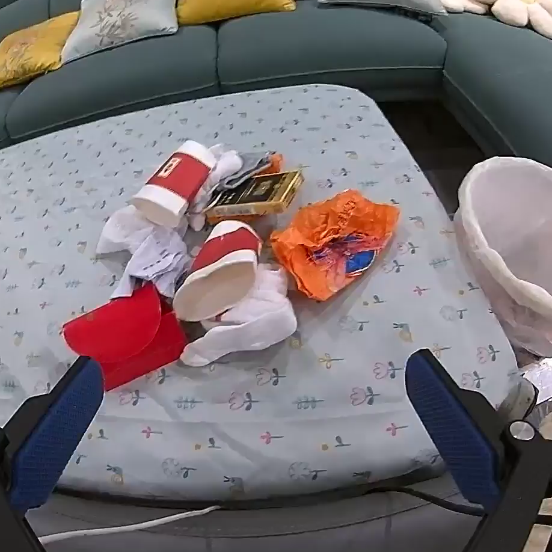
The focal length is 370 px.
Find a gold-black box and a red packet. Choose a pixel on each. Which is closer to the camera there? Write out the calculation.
Gold-black box: pixel (268, 193), depth: about 35.5 cm
Red packet: pixel (134, 334), depth: about 28.3 cm
Compare the depths: 28.3 < 35.5
Closer: red packet
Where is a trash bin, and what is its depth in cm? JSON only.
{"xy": [549, 261], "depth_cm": 42.4}
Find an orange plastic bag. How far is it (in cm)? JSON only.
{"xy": [332, 239], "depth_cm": 35.4}
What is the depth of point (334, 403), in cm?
26.7
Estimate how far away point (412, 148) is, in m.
1.154
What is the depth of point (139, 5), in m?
1.009
